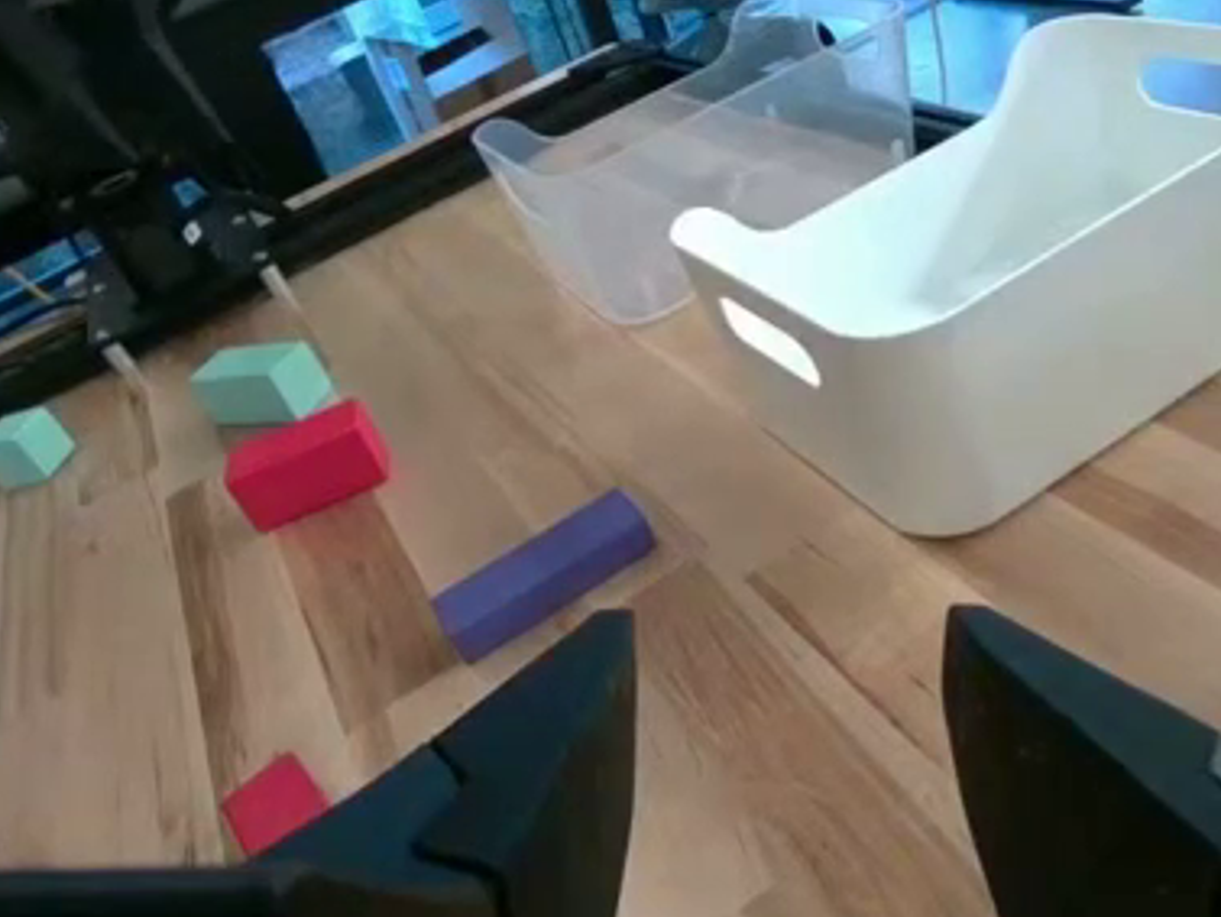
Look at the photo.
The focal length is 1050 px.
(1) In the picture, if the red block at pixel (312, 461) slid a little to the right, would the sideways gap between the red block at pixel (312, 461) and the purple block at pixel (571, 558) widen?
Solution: No
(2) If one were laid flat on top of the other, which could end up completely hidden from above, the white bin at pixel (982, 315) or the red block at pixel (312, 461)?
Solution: The red block
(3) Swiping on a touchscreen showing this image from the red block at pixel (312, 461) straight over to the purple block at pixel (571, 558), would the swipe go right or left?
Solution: Right
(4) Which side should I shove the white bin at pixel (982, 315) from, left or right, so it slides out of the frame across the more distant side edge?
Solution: Right
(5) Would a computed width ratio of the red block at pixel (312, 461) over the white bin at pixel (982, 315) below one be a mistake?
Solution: No
